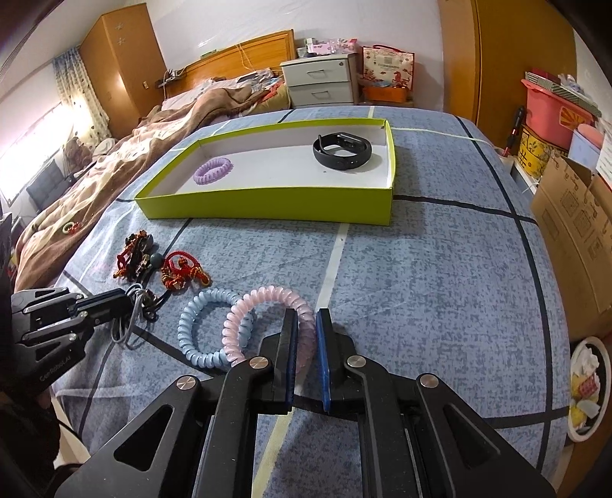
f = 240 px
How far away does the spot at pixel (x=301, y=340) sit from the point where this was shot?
11.7 centimetres
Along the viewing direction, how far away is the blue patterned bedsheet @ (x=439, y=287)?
12.5 centimetres
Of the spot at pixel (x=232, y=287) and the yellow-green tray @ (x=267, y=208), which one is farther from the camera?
the yellow-green tray @ (x=267, y=208)
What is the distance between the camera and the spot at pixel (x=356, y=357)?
8.0 centimetres
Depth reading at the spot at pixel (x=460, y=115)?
82.9 centimetres
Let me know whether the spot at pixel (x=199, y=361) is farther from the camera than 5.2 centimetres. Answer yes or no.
yes
